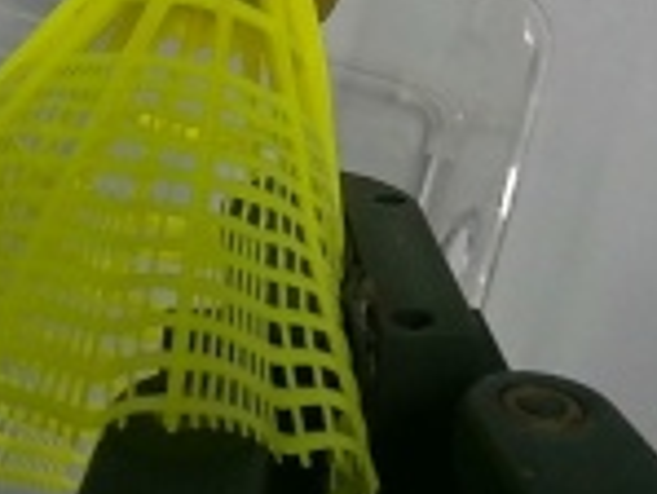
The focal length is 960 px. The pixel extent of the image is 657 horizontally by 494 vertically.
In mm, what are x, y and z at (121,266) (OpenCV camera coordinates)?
(-17, 2, 77)

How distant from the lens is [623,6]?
0.776 ft

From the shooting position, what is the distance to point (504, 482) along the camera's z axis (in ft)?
0.224

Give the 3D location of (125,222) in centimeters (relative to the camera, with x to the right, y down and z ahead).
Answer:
(-1.7, -0.2, 7.8)

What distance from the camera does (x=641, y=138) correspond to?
0.236 metres

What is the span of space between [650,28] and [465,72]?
45 millimetres

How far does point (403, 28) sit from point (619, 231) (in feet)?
0.230

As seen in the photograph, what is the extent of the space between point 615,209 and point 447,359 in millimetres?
163

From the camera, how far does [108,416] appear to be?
72 mm

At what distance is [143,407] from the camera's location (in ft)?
0.235

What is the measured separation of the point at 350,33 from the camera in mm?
231

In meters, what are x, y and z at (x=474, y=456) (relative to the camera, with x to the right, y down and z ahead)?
(0.011, 0.016, 0.073)

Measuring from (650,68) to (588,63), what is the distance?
15mm

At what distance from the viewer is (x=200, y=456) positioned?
0.228 feet

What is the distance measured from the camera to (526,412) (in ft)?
0.250

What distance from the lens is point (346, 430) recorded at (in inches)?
3.09

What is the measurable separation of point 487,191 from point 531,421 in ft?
0.530
